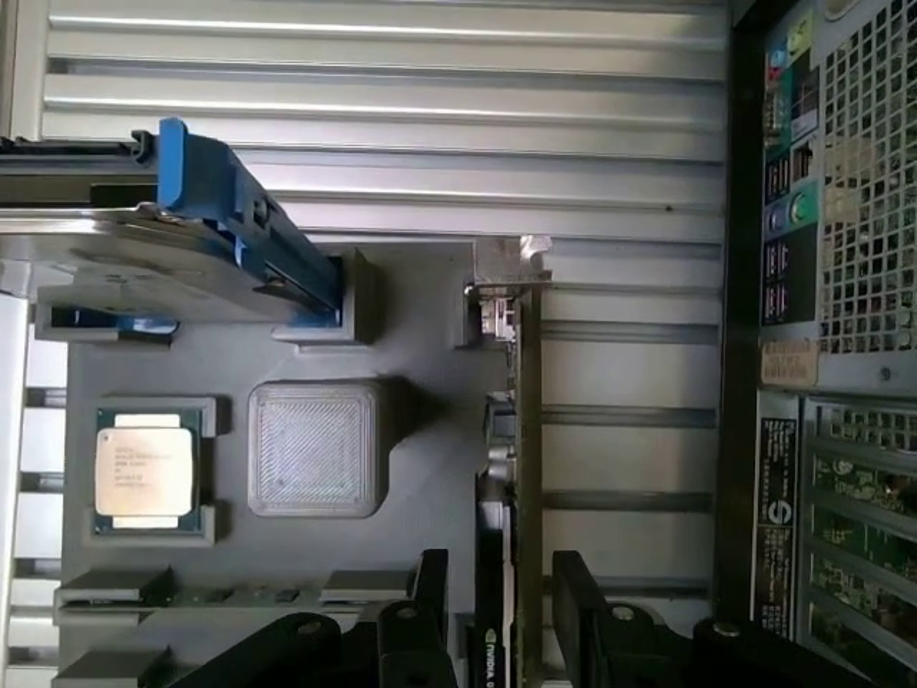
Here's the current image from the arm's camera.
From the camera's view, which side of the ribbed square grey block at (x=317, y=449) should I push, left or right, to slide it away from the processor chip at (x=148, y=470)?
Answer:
left
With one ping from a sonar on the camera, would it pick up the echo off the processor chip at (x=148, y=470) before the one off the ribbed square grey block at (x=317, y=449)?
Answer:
no
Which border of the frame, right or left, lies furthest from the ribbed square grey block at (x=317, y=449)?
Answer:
right
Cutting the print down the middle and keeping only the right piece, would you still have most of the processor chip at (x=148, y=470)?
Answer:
no
